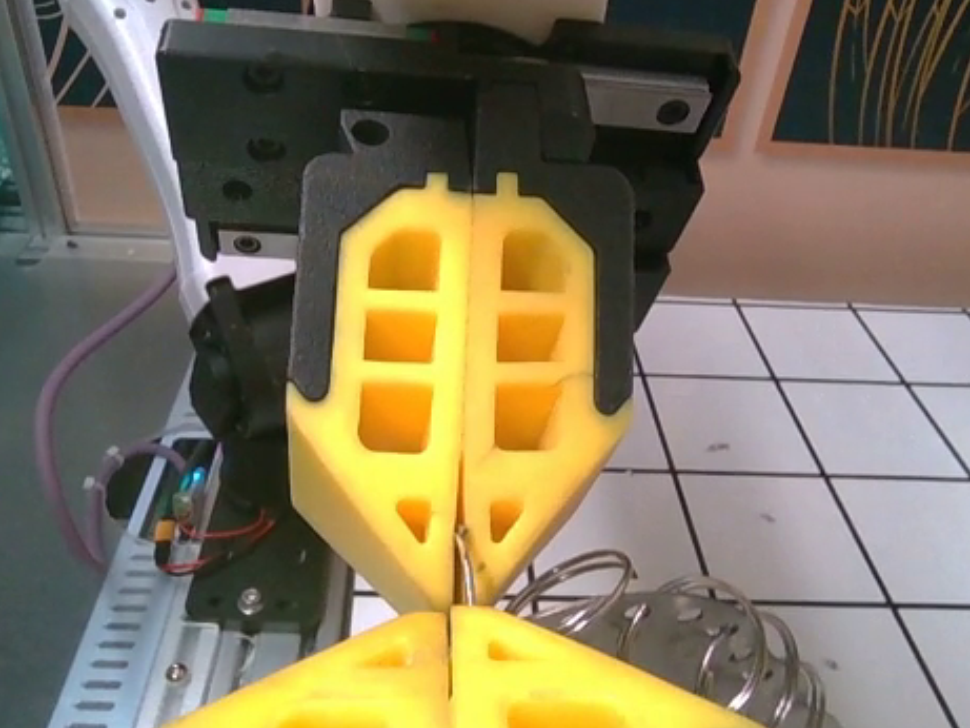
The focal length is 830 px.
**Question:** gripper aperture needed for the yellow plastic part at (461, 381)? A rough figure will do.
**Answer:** about 60 mm

